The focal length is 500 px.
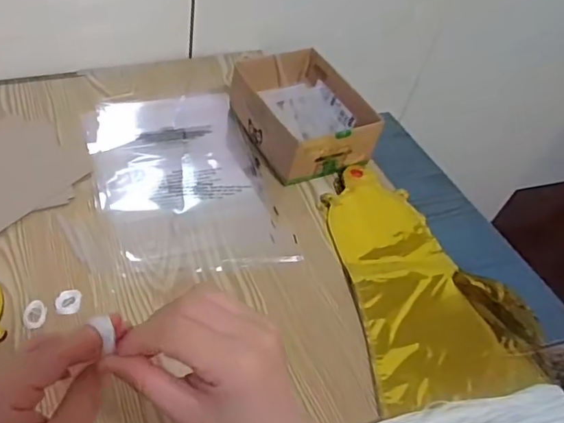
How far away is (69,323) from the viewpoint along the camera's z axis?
0.462 meters

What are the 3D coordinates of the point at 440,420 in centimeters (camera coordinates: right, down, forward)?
(13.6, 18.7, 47.0)

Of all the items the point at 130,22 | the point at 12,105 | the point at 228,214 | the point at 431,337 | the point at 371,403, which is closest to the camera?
the point at 371,403

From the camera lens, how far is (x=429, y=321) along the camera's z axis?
55.1cm

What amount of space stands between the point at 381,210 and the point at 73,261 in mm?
375

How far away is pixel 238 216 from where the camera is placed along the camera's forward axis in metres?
0.609

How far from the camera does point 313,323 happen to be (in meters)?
0.528

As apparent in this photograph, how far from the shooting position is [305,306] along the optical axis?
54.0 centimetres

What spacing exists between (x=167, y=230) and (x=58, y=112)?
0.903 feet

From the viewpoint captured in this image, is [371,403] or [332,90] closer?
[371,403]

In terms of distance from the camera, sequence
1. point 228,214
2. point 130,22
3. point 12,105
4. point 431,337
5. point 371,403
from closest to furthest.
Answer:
point 371,403 → point 431,337 → point 228,214 → point 12,105 → point 130,22

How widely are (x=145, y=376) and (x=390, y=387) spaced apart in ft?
1.050

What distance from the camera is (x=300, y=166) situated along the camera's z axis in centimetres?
63.4

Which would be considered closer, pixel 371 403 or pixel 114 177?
pixel 371 403

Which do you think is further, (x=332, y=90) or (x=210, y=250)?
(x=332, y=90)

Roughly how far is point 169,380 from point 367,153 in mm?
504

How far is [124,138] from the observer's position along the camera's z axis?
2.204 feet

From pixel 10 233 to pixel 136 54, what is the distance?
1.270 ft

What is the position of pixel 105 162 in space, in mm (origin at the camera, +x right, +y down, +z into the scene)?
(-233, -66, 633)

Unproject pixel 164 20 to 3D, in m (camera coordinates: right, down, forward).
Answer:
(-0.184, -0.294, 0.776)

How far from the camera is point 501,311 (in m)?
0.588

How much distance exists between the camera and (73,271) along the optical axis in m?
0.502

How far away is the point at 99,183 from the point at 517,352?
495 millimetres
